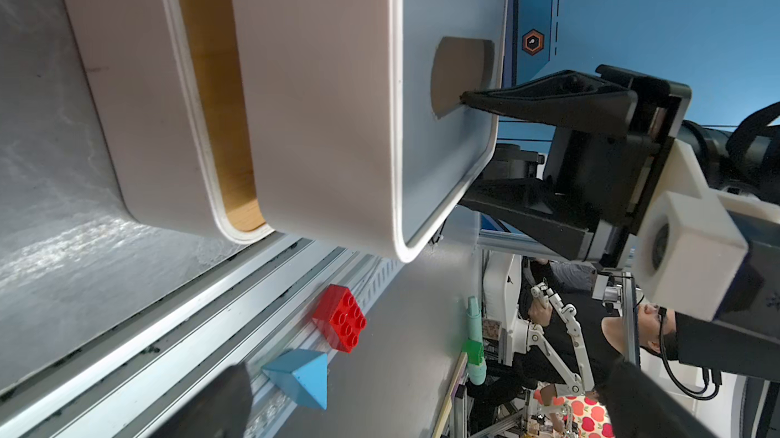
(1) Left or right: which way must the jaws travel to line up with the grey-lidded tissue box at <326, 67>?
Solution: From what I can see, left.
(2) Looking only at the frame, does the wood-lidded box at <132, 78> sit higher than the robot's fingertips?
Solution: Yes.
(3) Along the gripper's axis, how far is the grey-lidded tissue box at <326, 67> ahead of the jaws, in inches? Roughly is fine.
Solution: About 2 inches, forward only.
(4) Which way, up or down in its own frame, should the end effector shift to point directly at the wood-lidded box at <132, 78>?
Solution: Move the gripper up.
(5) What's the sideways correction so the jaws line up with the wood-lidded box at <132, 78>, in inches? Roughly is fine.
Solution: I'd say 5 inches left.
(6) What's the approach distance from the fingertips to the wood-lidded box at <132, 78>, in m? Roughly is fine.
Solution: About 0.08 metres along the axis.
